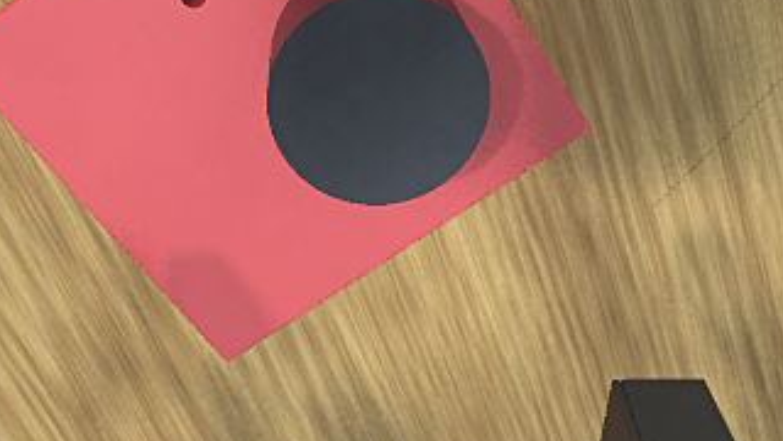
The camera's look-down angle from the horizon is 65 degrees.
